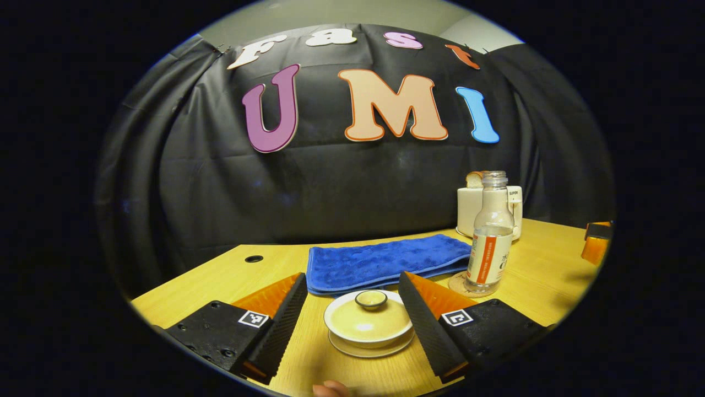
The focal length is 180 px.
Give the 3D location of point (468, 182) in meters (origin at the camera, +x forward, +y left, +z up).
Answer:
(0.449, -0.355, 0.072)

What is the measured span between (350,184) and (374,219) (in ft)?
0.464

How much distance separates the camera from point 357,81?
46.8 centimetres

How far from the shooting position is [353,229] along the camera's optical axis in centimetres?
53.8

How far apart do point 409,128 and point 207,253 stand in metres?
0.857

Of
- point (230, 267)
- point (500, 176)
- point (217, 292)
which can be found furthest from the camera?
point (230, 267)

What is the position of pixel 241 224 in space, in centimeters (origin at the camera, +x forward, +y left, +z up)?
(51.0, 37.4, -8.3)

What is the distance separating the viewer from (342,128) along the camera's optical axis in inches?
19.36

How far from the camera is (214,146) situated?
1.528 ft

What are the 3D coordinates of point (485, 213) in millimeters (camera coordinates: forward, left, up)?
(180, -173, -16)

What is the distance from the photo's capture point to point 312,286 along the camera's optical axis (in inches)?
9.40

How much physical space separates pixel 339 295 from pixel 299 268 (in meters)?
0.152

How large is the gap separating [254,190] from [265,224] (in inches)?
5.02

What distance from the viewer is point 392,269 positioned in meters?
0.257

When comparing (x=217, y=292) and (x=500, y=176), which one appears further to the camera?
(x=217, y=292)

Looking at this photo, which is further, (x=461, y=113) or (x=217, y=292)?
(x=461, y=113)

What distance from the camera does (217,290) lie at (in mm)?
218

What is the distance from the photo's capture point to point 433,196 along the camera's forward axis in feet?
1.747

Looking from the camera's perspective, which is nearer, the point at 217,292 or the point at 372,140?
the point at 217,292

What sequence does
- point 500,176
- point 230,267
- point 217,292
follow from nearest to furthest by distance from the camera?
point 500,176
point 217,292
point 230,267

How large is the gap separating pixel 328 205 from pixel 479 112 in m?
0.734

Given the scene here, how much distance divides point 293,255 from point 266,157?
13.47 inches

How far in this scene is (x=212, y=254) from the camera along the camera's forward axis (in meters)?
0.470
